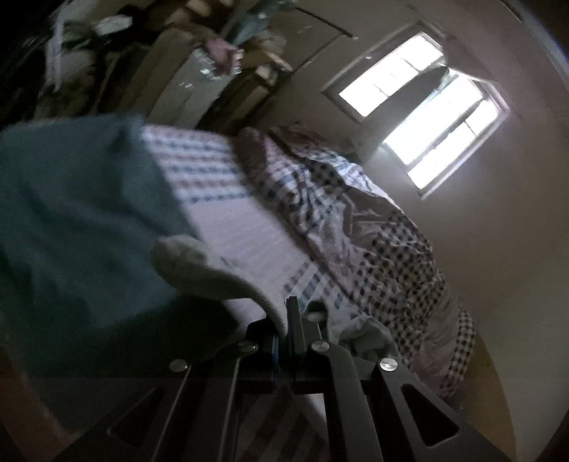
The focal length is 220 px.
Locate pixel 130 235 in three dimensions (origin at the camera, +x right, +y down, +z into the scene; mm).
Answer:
(-150, -11, 183)

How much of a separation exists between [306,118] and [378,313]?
1.17 meters

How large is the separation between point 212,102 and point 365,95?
97.0 centimetres

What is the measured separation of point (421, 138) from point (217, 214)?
1.43m

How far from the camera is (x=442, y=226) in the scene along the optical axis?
1.11 metres

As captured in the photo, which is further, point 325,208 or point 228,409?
point 325,208

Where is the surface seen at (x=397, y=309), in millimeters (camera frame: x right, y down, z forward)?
(469, 254, 770)

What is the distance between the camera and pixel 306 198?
0.69m

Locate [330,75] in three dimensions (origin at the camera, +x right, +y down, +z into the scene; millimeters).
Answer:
(324, -1100, 1073)

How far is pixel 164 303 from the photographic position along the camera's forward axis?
0.19 meters

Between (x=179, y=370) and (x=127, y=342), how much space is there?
0.13 metres

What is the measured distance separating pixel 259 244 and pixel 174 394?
0.44 metres

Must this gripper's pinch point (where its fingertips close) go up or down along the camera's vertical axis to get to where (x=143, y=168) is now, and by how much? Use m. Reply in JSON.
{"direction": "up", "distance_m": 0.130}

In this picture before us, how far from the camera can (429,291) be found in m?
0.88

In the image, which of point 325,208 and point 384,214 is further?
point 384,214

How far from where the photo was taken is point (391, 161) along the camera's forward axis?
1.16 metres

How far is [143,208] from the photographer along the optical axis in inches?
8.10

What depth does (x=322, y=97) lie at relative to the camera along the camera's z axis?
1141 millimetres

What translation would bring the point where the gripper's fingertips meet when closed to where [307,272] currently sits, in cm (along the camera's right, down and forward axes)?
(6.9, 3.3, 43.9)

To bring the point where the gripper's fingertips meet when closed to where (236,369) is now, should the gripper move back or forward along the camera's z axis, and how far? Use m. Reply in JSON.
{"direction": "back", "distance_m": 0.065}

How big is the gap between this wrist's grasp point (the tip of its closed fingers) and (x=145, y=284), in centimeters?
13.7

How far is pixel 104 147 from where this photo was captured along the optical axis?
17.9cm

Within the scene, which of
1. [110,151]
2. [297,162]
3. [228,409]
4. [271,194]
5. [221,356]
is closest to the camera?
[228,409]

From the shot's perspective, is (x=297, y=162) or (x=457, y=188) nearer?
(x=297, y=162)

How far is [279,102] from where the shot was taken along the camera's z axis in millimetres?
1204

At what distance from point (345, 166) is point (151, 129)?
80.4cm

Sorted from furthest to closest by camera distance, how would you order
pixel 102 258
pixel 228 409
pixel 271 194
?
1. pixel 271 194
2. pixel 102 258
3. pixel 228 409
